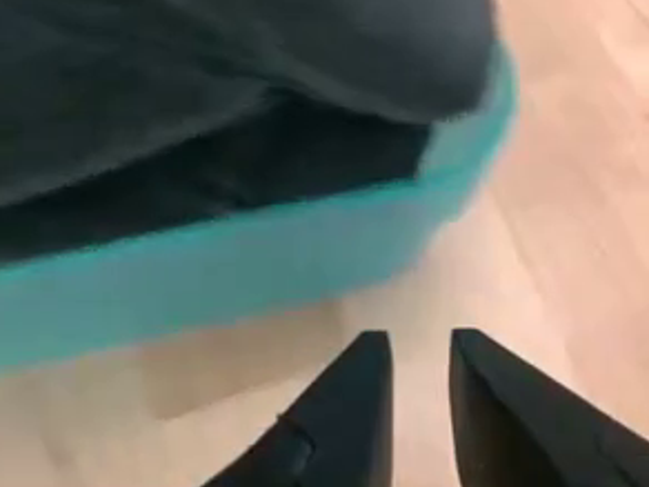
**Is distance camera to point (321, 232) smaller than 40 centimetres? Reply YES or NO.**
YES.

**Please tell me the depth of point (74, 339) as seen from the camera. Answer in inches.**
Depth: 6.9 inches.

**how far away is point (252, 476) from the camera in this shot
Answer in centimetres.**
Around 6.4 centimetres.

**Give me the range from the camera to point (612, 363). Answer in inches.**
It's about 6.6 inches away.

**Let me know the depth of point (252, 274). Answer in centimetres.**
It's roughly 17.5 centimetres from the lens.

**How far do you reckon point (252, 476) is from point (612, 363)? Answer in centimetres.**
Close to 12.7 centimetres.

